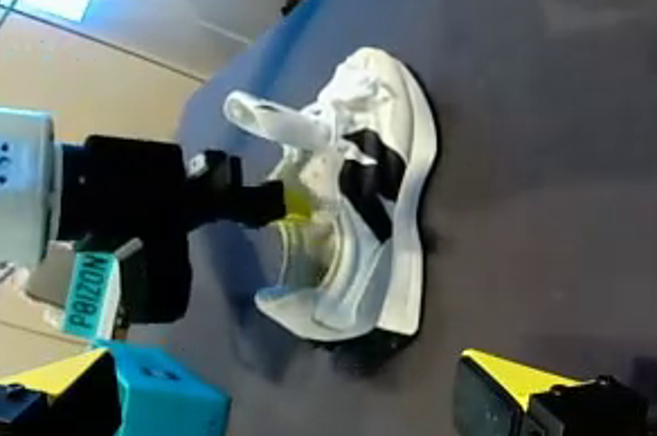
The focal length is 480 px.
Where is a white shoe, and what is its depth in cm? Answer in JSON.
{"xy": [361, 151], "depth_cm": 38.3}
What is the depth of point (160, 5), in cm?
241.0
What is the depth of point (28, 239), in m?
0.231
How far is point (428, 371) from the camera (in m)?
0.337
